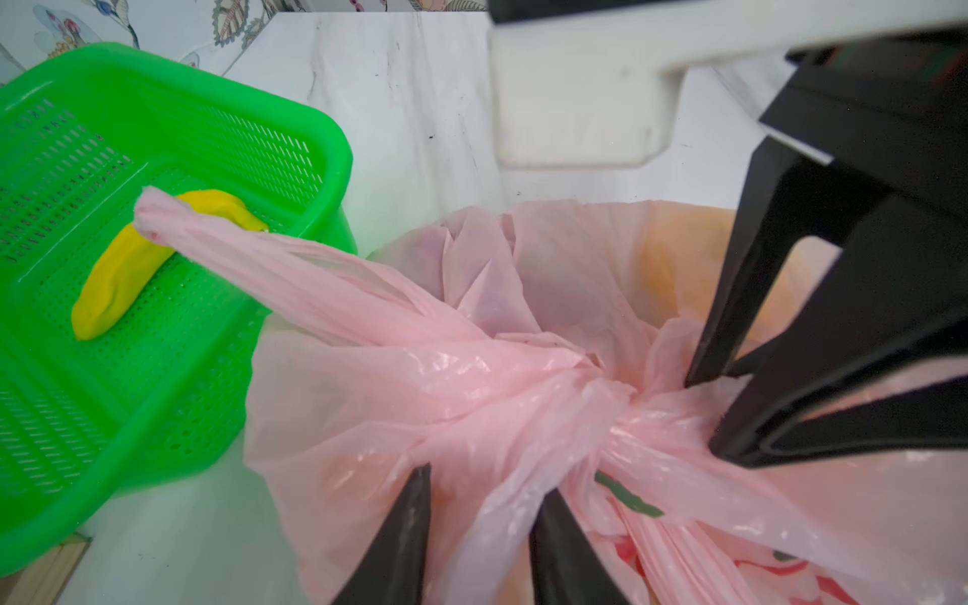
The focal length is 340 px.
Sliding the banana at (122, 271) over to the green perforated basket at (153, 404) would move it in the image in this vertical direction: down.
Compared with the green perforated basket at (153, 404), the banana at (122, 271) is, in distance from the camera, farther.
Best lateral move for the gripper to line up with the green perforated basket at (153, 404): left.
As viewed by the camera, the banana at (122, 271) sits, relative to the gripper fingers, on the left.
